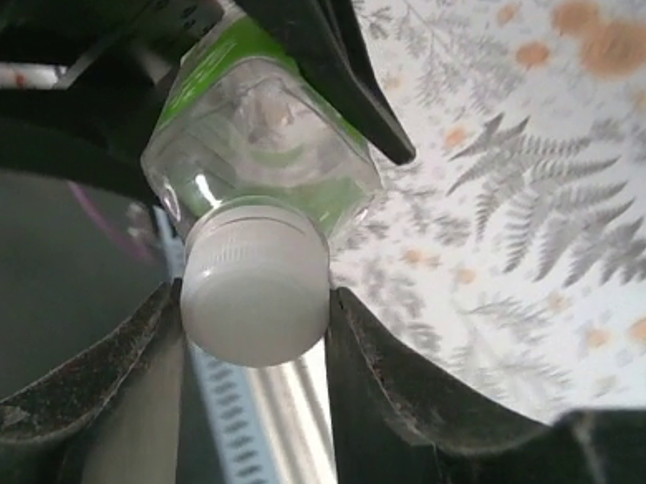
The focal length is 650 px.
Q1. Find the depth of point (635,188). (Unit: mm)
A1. About 425 mm

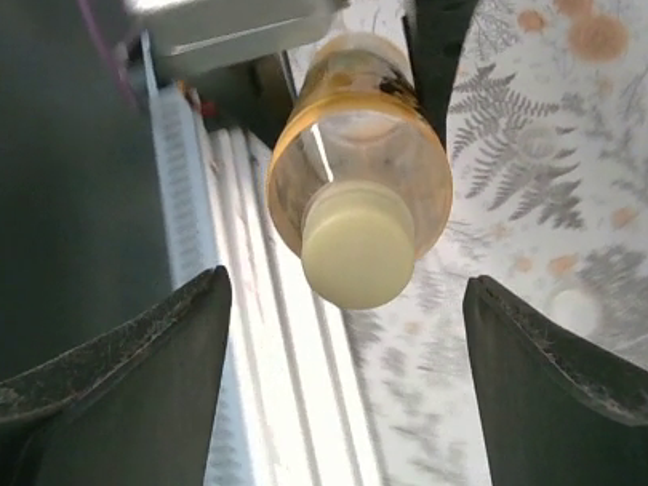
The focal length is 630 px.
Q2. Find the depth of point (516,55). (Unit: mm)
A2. About 509 mm

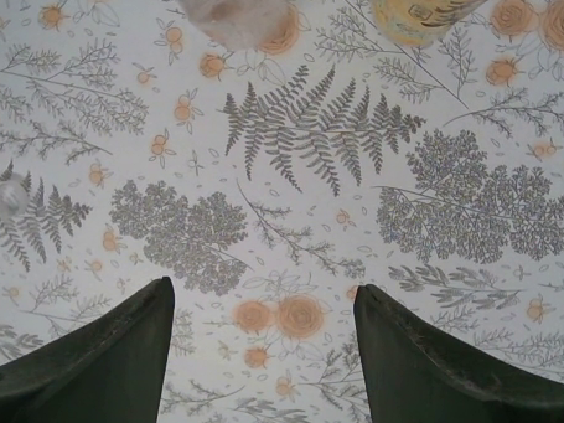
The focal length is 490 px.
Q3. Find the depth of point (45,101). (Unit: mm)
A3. About 410 mm

